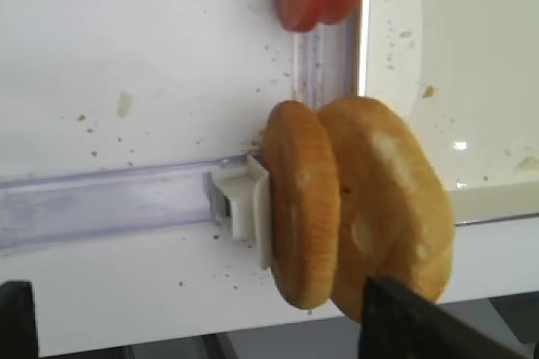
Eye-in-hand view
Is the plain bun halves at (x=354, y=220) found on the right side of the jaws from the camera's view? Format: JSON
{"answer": true}
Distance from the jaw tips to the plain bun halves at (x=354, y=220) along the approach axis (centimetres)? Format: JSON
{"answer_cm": 9.6}
